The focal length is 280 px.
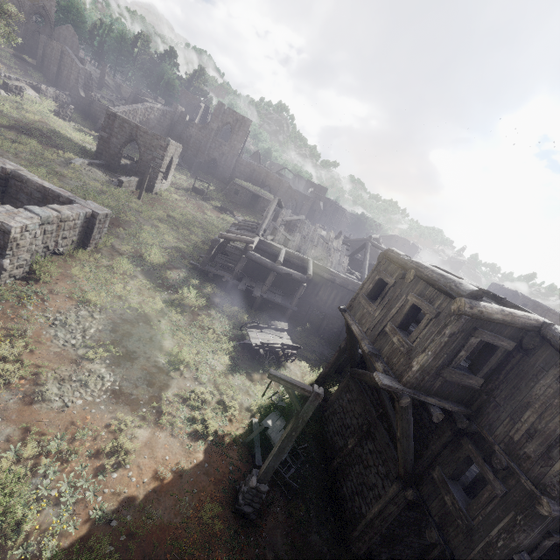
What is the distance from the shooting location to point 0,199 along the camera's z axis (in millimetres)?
14383

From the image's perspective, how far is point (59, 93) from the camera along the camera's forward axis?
1407 inches

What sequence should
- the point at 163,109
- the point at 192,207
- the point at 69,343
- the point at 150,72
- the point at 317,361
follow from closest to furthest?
the point at 69,343 → the point at 317,361 → the point at 192,207 → the point at 163,109 → the point at 150,72

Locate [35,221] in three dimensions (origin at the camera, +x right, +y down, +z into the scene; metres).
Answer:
(-9.40, -2.24, 10.77)

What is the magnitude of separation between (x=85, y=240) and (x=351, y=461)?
54.2 feet

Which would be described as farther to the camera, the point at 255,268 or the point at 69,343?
the point at 255,268

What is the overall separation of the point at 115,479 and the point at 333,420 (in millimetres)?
8693

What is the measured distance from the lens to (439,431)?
26.6 feet

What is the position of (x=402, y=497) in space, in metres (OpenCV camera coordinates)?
(3.67, 6.50, 8.37)

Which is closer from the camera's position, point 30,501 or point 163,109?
point 30,501

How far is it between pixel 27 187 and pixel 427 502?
2133 cm

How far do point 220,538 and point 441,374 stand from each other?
24.3 ft

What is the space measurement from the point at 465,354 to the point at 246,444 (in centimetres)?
813

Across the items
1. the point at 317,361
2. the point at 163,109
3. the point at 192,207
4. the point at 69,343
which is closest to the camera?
the point at 69,343

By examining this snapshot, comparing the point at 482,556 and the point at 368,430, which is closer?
the point at 482,556

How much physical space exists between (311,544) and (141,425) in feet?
21.5

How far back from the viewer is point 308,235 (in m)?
23.6

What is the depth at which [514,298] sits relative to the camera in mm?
46062

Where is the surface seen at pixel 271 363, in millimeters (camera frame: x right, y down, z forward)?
(-449, 4514, 15125)

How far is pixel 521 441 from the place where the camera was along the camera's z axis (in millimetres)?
6496

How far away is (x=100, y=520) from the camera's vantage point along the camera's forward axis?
6660 millimetres

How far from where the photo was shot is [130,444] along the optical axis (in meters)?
8.41

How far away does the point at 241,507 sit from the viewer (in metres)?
8.30
